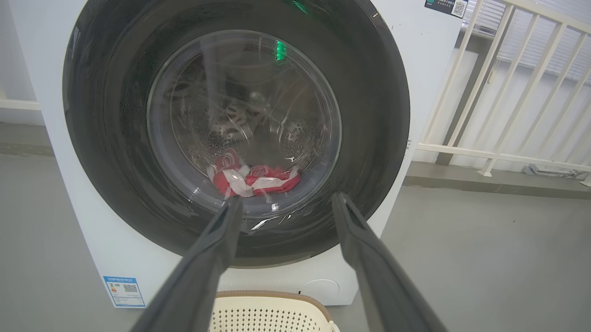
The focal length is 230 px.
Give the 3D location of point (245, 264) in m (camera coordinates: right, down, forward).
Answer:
(-0.095, 0.164, 0.422)

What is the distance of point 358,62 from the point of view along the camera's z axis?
0.288 meters

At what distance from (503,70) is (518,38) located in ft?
0.588

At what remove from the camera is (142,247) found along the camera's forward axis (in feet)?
1.393

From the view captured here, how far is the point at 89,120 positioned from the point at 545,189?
7.405 feet

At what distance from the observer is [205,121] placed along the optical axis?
41.1 cm

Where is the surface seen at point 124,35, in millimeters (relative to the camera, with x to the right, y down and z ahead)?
(-200, -167, 250)

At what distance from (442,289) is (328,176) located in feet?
2.122

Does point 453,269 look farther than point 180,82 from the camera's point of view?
Yes

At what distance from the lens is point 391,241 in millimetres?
907

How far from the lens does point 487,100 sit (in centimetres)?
135.6

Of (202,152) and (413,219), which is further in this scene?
(413,219)

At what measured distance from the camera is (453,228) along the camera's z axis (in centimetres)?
104.2

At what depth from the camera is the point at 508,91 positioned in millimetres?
1311

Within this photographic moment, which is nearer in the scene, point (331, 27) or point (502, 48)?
point (331, 27)

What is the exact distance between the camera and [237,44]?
0.303m

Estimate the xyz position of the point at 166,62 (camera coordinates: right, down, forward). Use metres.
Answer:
(-0.171, -0.153, 0.291)

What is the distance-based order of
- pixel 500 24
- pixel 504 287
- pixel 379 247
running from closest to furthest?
pixel 379 247, pixel 504 287, pixel 500 24

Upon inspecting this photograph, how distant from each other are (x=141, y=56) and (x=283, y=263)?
39.1cm

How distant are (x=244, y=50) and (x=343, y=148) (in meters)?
0.204

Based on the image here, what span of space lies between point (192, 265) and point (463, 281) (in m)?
0.984

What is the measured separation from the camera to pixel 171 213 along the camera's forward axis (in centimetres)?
37.4

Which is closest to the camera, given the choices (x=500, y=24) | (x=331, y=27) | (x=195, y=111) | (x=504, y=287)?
(x=331, y=27)
